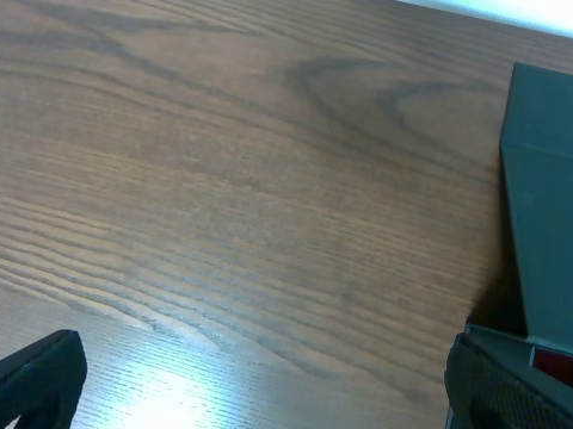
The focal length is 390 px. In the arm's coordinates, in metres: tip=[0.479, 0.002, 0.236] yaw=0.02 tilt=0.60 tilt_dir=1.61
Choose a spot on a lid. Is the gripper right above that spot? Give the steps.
Lid: at (571, 138)
Where the gripper would land: (262, 295)
Gap right in the picture: about 0.275 m
Gap up in the picture: about 0.143 m
Picture right, in the arm's axes = (cos(yaw), sin(yaw)) = (cos(0.02), sin(0.02)) = (1.000, 0.020)
Picture up, in the arm's axes = (-sin(yaw), cos(yaw)) = (-0.020, 1.000)
Move = gap right * picture right + gap up * picture up = 0.275 * (1.000, 0.020) + 0.143 * (-0.020, 1.000) = (0.272, 0.148) m
Target = tip + move = (0.479, 0.002) + (0.272, 0.148) = (0.751, 0.150) m
Distance to move = sqrt(0.272^2 + 0.148^2) = 0.310 m
Lined up (within 0.02 m)? 0.310 >= 0.02, so no
